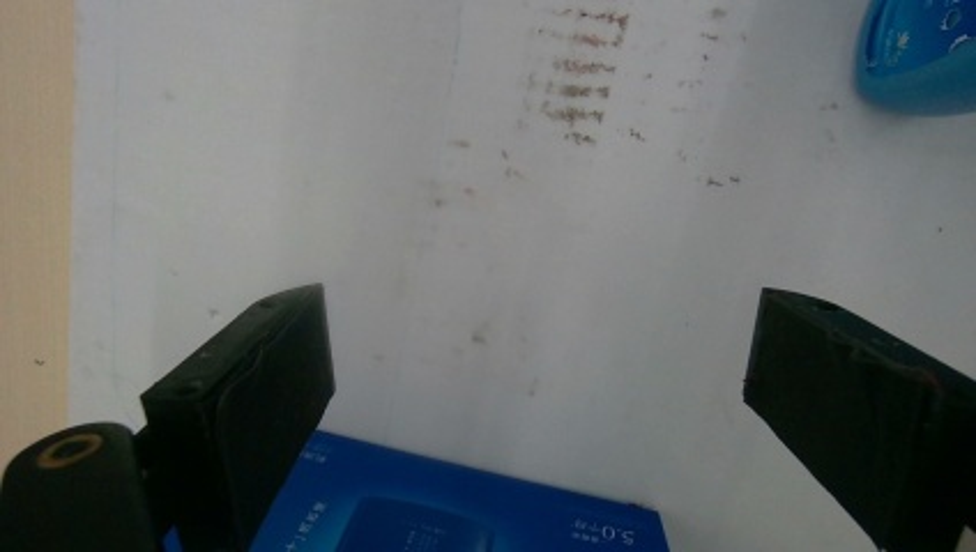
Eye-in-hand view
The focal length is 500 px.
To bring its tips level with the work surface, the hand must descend 0.148 m.
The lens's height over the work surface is 0.258 m.
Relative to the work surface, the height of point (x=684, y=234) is 0.000 m.
